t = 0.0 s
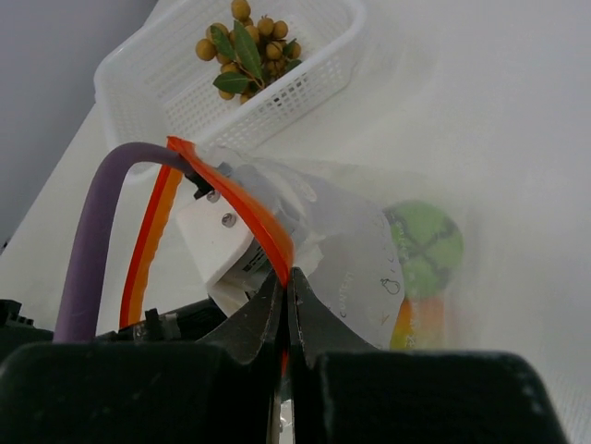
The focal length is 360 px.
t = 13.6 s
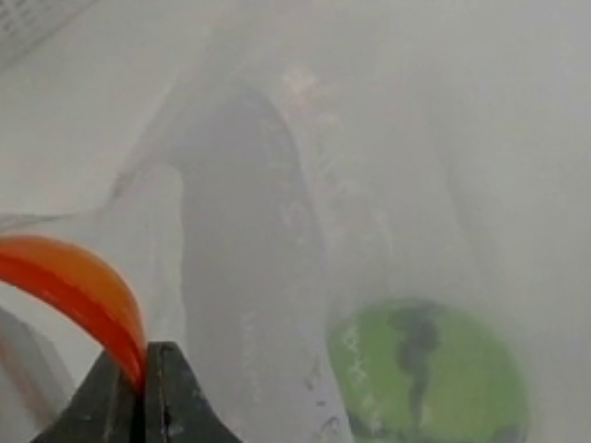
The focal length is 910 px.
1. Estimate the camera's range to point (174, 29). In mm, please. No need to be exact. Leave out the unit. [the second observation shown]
497
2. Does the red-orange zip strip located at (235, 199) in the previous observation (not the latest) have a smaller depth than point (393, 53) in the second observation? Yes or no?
Yes
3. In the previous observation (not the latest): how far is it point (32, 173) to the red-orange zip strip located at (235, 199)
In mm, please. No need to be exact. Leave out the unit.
761
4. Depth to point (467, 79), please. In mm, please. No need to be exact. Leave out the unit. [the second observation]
472
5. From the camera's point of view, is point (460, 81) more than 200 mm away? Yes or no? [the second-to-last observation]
Yes
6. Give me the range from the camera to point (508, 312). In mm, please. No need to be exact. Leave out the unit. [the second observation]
428
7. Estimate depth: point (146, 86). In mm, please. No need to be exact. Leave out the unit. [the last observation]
485
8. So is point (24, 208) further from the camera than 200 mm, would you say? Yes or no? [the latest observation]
Yes
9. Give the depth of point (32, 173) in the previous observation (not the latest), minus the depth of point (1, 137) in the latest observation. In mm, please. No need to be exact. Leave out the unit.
223
